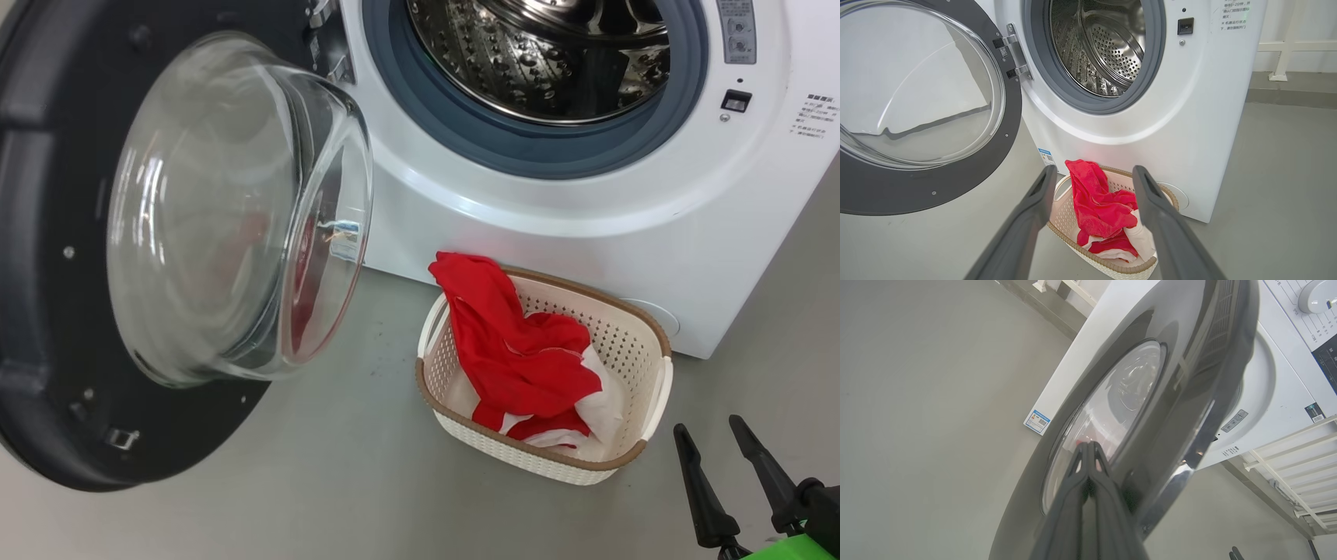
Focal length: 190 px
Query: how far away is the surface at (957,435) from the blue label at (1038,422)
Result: 270 mm
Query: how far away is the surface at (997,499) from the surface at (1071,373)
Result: 457 mm
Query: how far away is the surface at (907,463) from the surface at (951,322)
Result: 669 mm
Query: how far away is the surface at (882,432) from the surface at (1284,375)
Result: 1017 mm
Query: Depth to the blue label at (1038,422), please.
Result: 631 mm
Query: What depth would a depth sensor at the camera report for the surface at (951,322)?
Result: 845 mm
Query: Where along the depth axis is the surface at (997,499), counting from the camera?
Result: 593 mm
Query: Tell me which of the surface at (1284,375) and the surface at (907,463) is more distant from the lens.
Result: The surface at (907,463)
